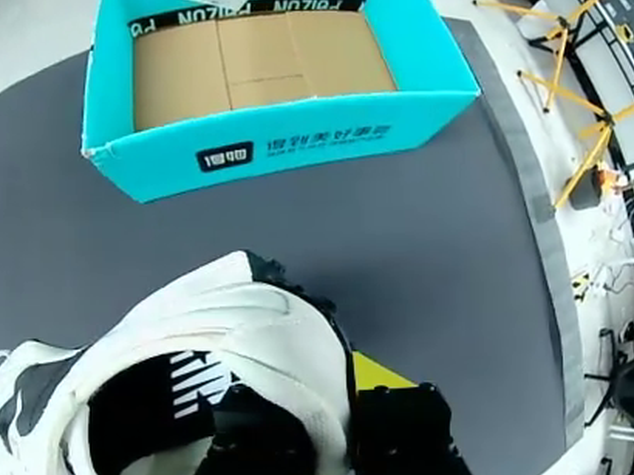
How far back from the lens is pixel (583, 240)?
About 1.541 m.
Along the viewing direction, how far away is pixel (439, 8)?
Around 1.615 m.
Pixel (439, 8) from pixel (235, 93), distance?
It comes to 1.985 m.
